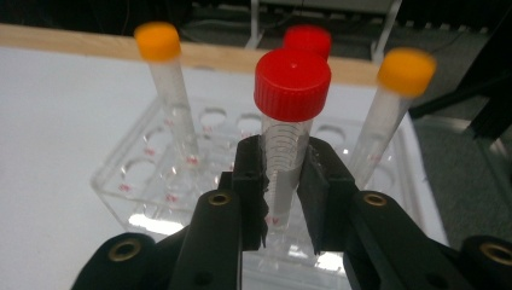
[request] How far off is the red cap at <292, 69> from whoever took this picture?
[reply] 6.5 centimetres
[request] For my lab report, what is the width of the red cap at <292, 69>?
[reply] 1.8 centimetres
